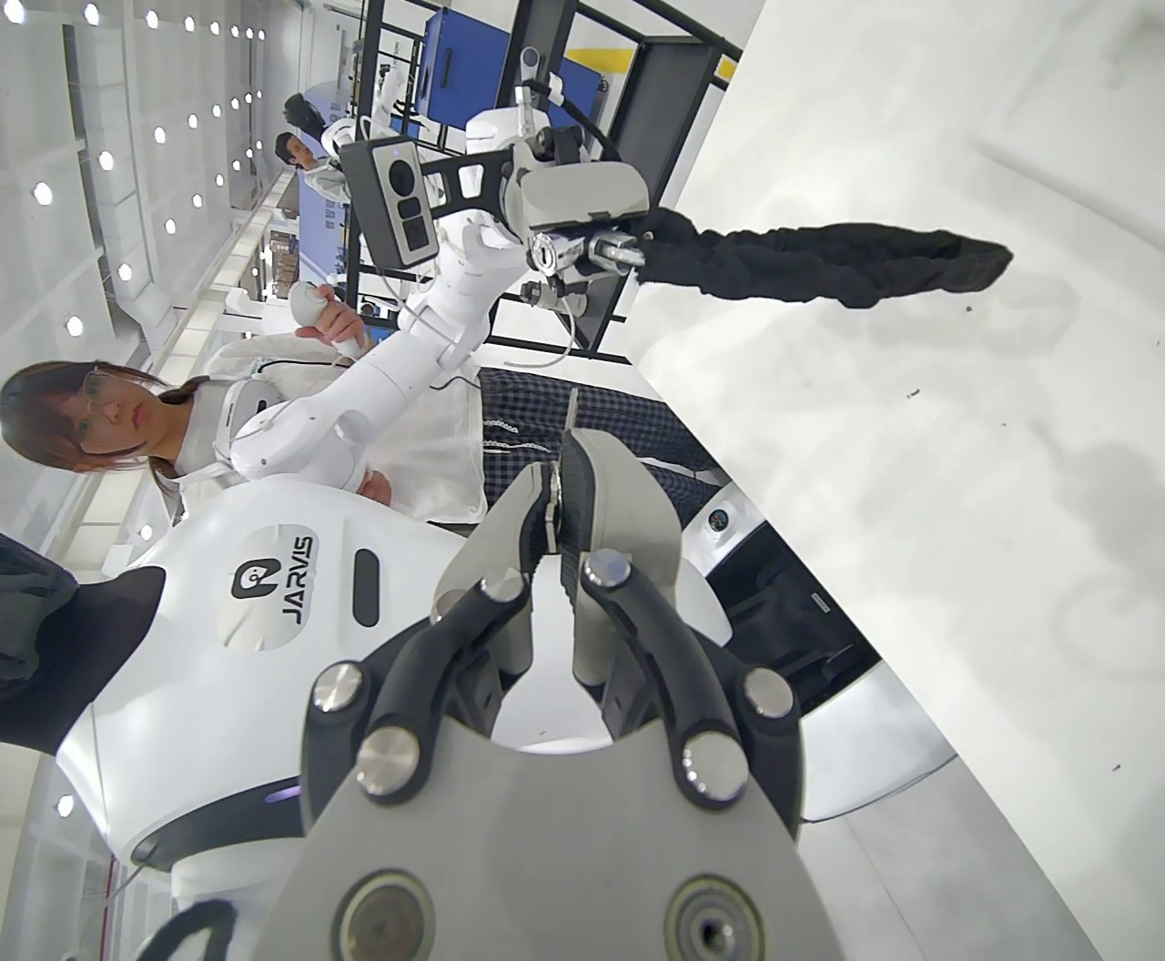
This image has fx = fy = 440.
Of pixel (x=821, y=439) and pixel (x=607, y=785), pixel (x=607, y=785) is higher.
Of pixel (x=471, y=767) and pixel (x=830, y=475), pixel (x=830, y=475) is lower.
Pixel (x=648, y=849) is 45.8 cm above the table.
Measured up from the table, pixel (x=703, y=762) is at 44.7 cm.
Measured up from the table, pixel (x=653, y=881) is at 45.9 cm.
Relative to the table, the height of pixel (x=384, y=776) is 48.5 cm.
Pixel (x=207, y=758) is 56.0 cm above the table.
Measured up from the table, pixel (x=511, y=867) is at 47.3 cm.
